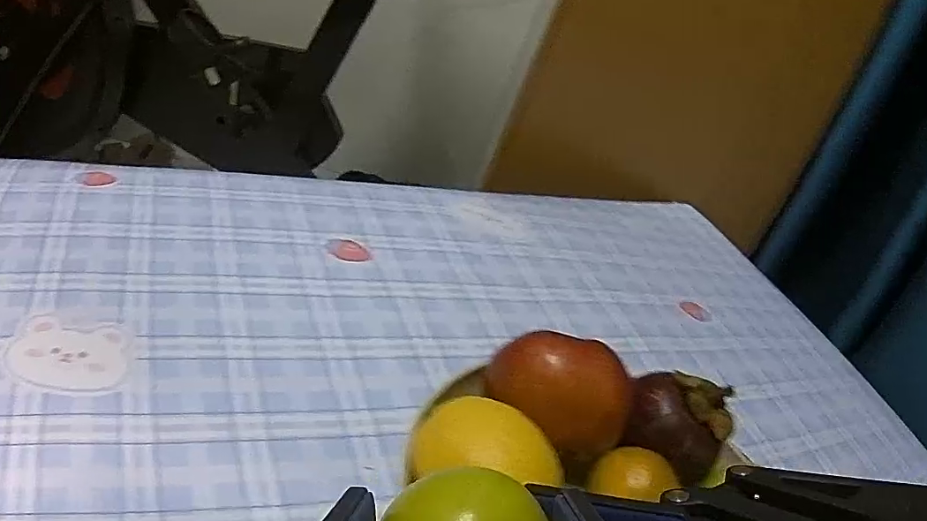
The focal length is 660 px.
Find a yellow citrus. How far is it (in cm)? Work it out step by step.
Pixel: (486, 441)
Edge pixels: (409, 438), (548, 441)
Apparent span = sqrt((548 - 409)^2 + (441 - 438)^2) = 139 px
Physical span: about 5.3 cm
Distance from the camera = focal length * physical span / apparent span = 660 * 5.3 / 139 = 25.2 cm
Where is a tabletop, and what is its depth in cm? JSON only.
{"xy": [120, 458], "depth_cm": 23.9}
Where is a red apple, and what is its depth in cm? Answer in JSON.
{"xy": [557, 392], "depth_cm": 27.5}
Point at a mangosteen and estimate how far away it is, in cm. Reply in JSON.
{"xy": [681, 419], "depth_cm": 29.2}
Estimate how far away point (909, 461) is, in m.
0.44
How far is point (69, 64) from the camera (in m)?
0.92
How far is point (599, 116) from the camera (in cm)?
63.5
